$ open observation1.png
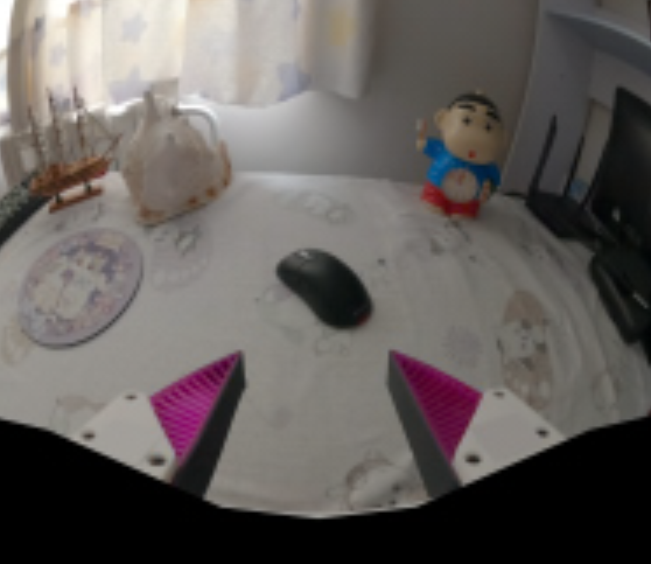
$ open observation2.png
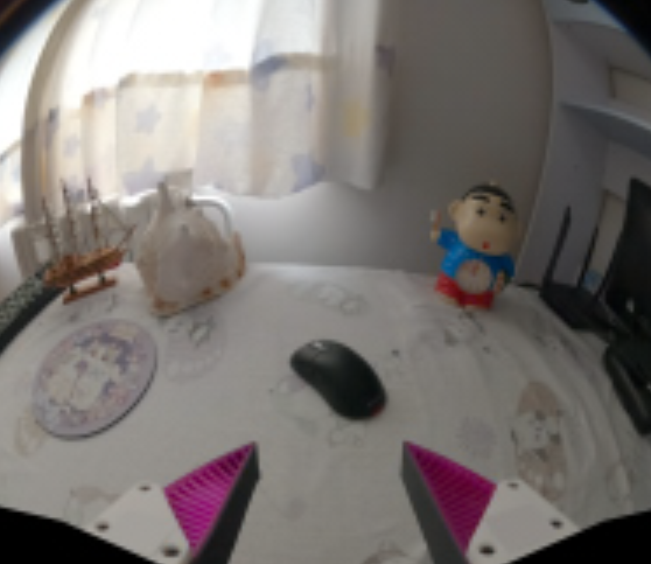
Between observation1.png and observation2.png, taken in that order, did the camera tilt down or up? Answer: up
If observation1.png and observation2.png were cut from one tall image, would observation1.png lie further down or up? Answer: down
